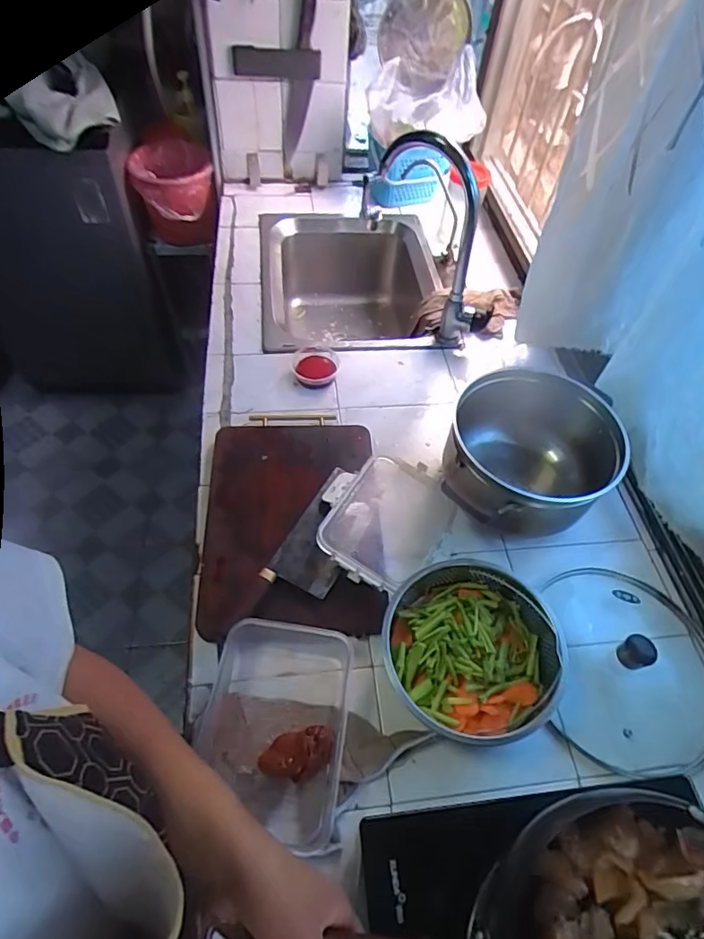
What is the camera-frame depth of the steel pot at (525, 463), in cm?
76.6
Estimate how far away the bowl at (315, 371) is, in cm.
93.9
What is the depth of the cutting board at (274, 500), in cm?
74.9
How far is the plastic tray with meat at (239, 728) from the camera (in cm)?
59.2
